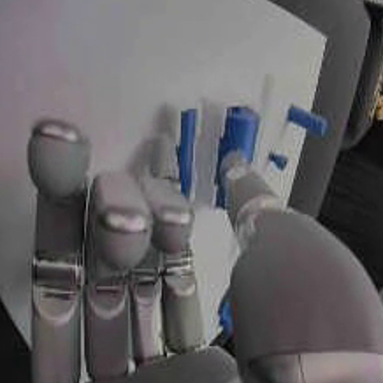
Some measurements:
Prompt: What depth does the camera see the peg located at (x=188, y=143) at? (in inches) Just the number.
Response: 5.6

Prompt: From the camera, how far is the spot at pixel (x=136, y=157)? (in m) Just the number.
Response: 0.132

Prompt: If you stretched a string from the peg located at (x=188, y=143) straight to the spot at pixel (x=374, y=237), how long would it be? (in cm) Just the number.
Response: 184.6

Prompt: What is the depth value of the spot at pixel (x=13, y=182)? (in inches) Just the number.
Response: 3.4

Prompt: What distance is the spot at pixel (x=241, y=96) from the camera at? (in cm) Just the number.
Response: 18.1

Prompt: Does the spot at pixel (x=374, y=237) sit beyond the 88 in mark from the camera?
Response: no

